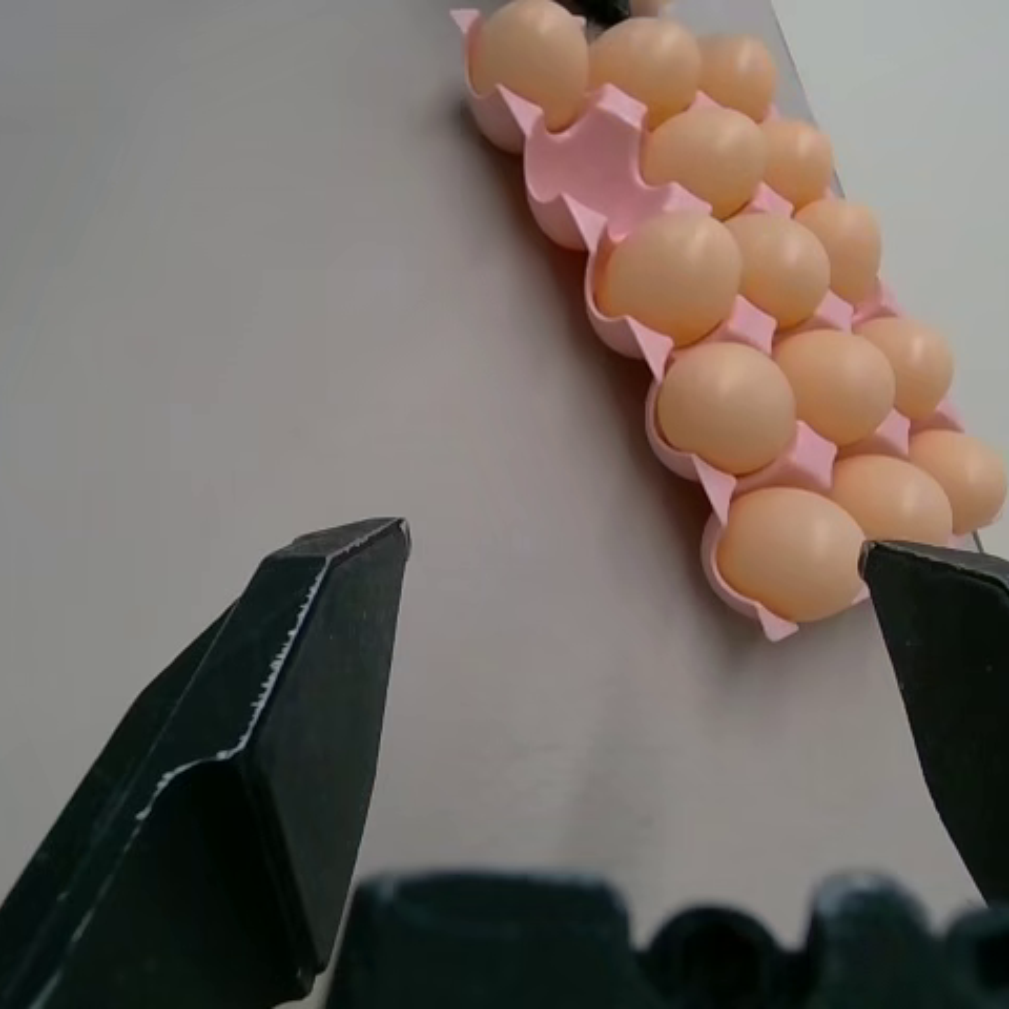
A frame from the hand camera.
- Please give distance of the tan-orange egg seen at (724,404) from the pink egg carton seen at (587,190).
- 9.8 centimeters.
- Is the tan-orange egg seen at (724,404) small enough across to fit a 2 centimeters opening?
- Nope.
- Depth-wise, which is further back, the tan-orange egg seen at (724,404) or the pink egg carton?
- The pink egg carton.
